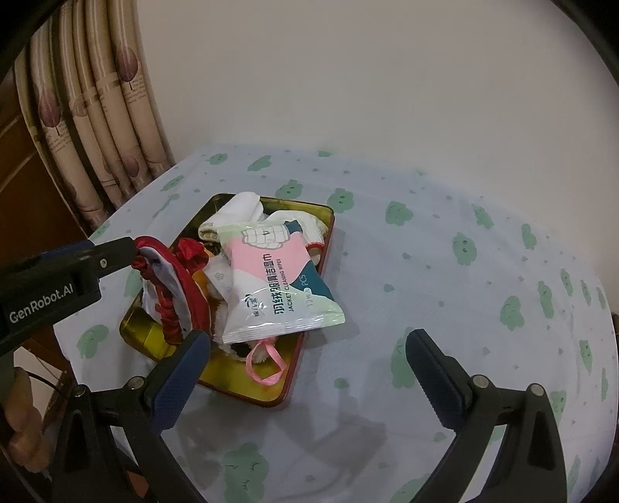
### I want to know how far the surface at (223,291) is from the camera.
Around 8.1 in.

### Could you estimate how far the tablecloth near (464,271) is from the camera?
Estimated at 11.3 in.

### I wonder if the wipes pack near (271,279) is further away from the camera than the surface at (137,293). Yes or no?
No.

